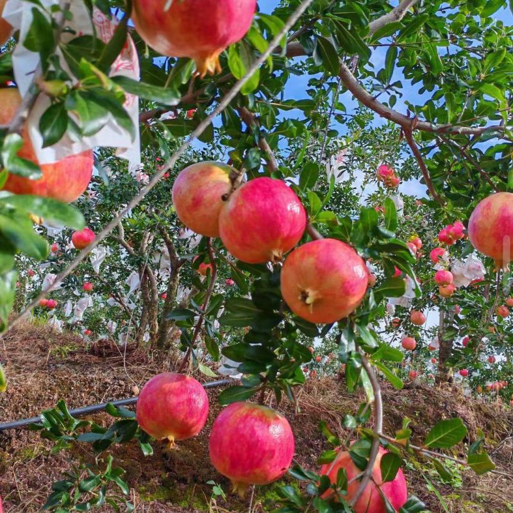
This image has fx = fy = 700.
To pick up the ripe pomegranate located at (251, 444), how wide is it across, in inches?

3.8 in

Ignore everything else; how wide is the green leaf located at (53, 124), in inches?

0.9 in

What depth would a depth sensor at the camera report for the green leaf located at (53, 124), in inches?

20.8 in

